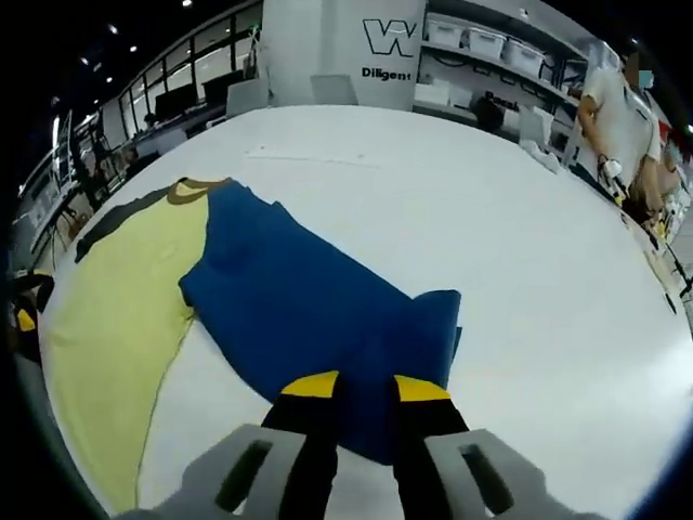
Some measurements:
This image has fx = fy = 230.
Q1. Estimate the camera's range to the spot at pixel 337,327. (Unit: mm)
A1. 143 mm

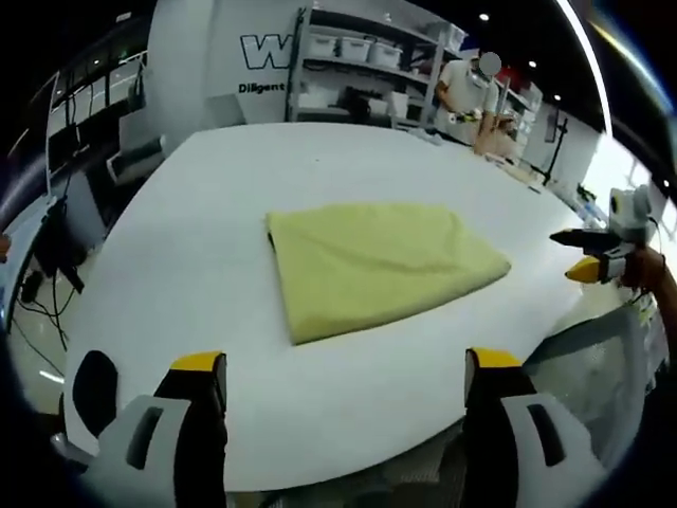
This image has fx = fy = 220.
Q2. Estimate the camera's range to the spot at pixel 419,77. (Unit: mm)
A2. 1788 mm

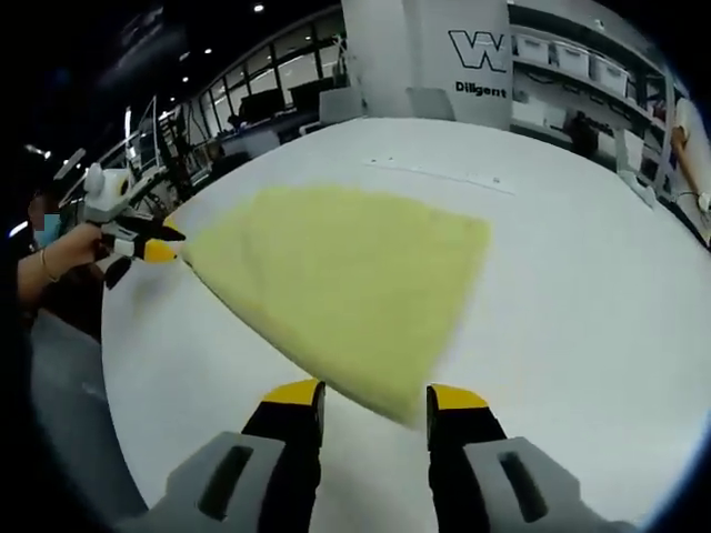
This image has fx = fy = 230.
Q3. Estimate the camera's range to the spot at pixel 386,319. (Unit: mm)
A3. 165 mm

